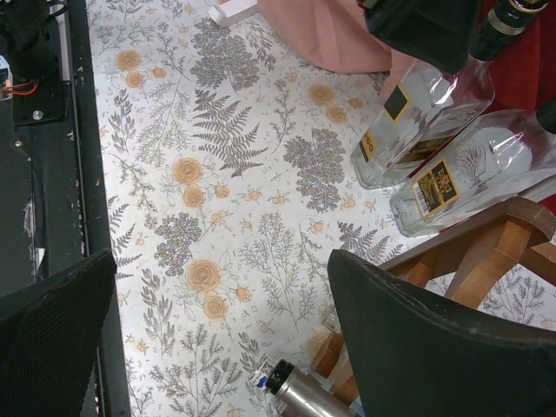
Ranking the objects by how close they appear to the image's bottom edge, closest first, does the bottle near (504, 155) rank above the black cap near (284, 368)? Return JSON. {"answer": "no"}
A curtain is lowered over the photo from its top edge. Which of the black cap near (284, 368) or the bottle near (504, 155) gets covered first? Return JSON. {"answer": "the bottle"}
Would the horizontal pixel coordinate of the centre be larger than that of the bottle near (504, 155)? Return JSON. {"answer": "no"}
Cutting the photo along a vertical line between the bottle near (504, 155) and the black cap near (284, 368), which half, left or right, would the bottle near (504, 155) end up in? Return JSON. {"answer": "right"}
